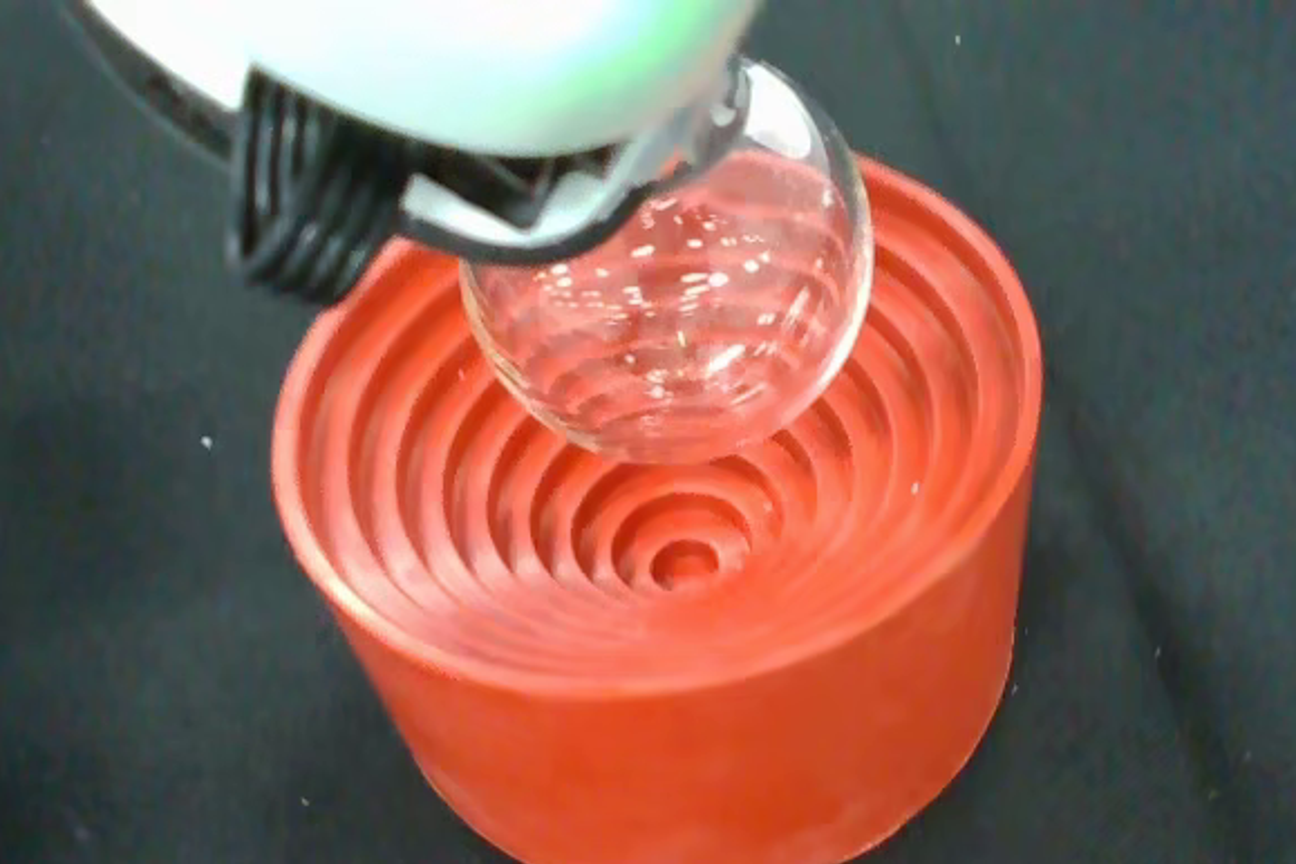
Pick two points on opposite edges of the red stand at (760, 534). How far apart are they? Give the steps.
Physical span ~ 8.0 cm
Endpoints: (334, 612), (1032, 485)
Span in pixels = sqrt((1032 - 334)**2 + (612 - 485)**2) = 709 px
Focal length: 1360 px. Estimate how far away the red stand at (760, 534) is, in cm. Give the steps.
Distance = focal length * physical span / span in pixels = 1360 * 8.0 / 709 = 15.3 cm
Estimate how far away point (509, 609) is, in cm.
16.7
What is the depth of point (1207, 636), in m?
0.191
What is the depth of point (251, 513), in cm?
22.8
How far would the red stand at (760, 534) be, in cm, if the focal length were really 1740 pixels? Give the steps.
Distance = focal length * physical span / span in pixels = 1740 * 8.0 / 709 = 19.6 cm
